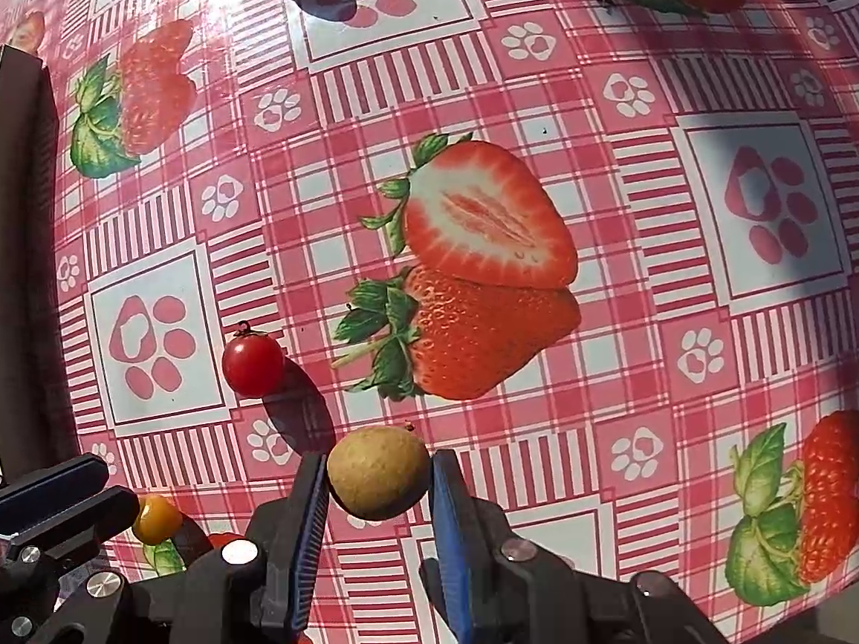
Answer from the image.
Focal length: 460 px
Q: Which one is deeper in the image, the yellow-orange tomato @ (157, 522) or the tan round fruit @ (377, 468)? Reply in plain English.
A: Between the tan round fruit @ (377, 468) and the yellow-orange tomato @ (157, 522), the greater distance from the camera belongs to the yellow-orange tomato.
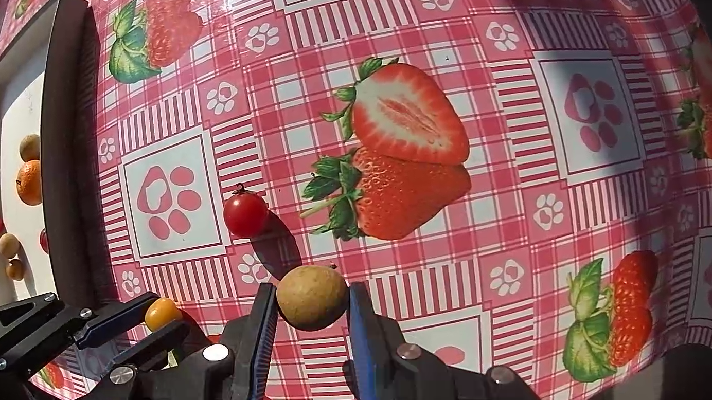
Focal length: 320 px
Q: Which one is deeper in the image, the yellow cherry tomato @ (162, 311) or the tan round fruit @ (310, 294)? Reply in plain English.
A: Between the tan round fruit @ (310, 294) and the yellow cherry tomato @ (162, 311), the greater distance from the camera belongs to the yellow cherry tomato.
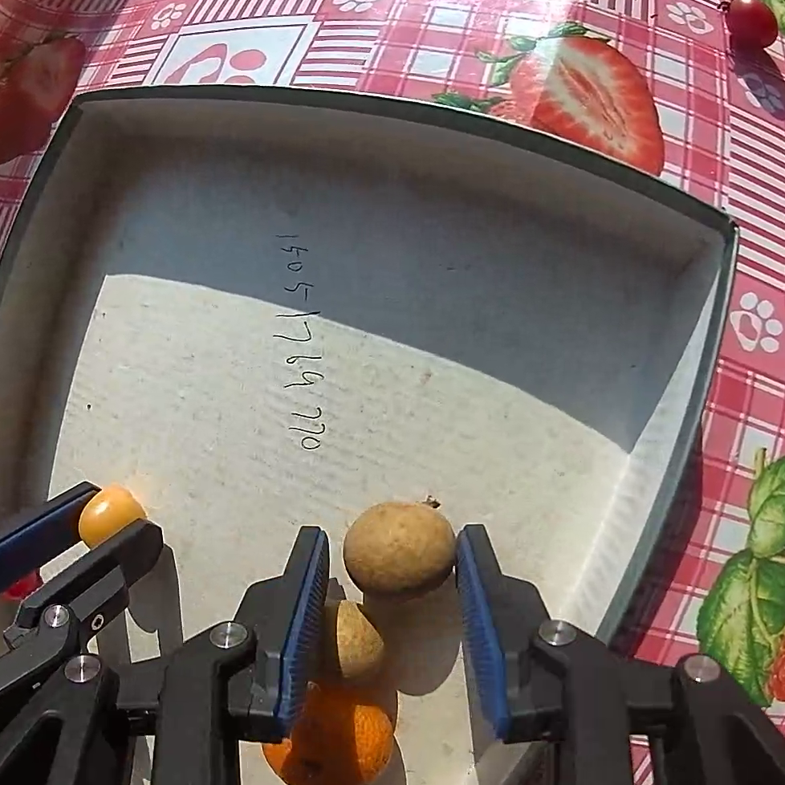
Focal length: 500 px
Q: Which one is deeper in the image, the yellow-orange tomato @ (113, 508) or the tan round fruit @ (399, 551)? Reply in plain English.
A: Between the tan round fruit @ (399, 551) and the yellow-orange tomato @ (113, 508), the greater distance from the camera belongs to the yellow-orange tomato.
